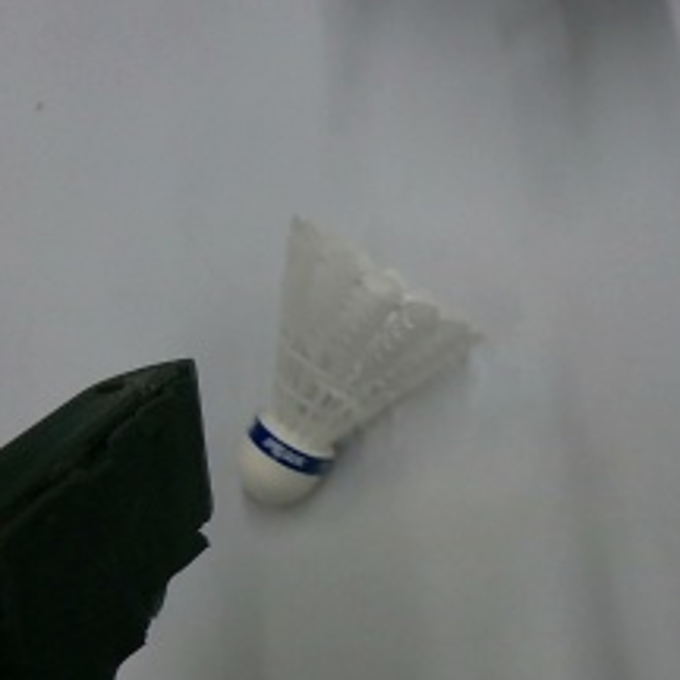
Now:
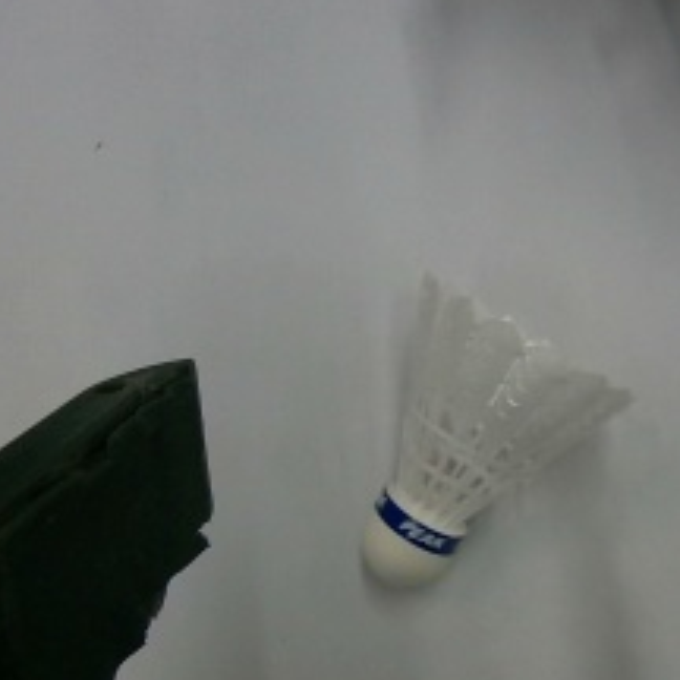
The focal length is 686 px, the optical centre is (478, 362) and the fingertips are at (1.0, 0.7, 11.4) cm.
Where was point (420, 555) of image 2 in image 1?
[285, 472]
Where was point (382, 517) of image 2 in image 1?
[254, 438]
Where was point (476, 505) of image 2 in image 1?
[340, 429]
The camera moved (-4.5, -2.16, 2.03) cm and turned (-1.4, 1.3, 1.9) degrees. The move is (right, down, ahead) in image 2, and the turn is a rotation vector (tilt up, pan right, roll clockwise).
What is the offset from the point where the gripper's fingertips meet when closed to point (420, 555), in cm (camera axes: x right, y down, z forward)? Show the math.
Same point in image 1: (285, 472)
Lens distortion: small
With the camera's turn undone = (285, 472) rotated by (1.4, -1.3, -1.9) degrees = (272, 462)
Disparity in x = 272 - 420 = -148 px
Pixels from centre = 272 - 478 = -206 px
Depth = (focal length * move right - pixels from centre * move ahead) / disparity = (686 * (-4.5) - (-206) * 2.03) / (-148) = (-3087 - (-418.18)) / (-148) = -2668.82 / (-148) = 18.0 cm
Right of the camera = (x - centre x) * depth / focal length = (420 - 478) * 18.0 / 686 = -1.5 cm
Down from the camera = (y - centre y) * depth / focal length = (555 - 362) * 18.0 / 686 = 5.1 cm
Offset = (right, down, depth) - fingertips = (-1.5, 5.1, 18.0) - (1.0, 0.7, 11.4) = (-2.5, 4.4, 6.6) cm
Between the fingers? no
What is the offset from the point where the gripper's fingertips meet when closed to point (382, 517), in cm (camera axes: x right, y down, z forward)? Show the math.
Same point in image 1: (254, 438)
Lens distortion: small
With the camera's turn undone = (254, 438) rotated by (1.4, -1.3, -1.9) degrees = (240, 429)
Disparity in x = 240 - 382 = -142 px
Pixels from centre = 240 - 478 = -238 px
Depth = (focal length * move right - pixels from centre * move ahead) / disparity = (686 * (-4.5) - (-238) * 2.03) / (-142) = (-3087 - (-483.14)) / (-142) = -2603.86 / (-142) = 18.3 cm
Right of the camera = (x - centre x) * depth / focal length = (382 - 478) * 18.3 / 686 = -2.6 cm
Down from the camera = (y - centre y) * depth / focal length = (517 - 362) * 18.3 / 686 = 4.1 cm
Offset = (right, down, depth) - fingertips = (-2.6, 4.1, 18.3) - (1.0, 0.7, 11.4) = (-3.6, 3.4, 6.9) cm
Between the fingers? no
